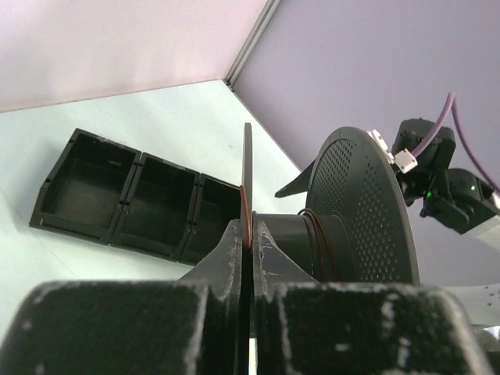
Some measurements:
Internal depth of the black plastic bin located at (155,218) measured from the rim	3.1 inches
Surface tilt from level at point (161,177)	89°
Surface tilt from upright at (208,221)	89°
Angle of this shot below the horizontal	44°
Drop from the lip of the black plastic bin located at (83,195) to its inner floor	3.1 inches
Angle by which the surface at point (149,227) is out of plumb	90°
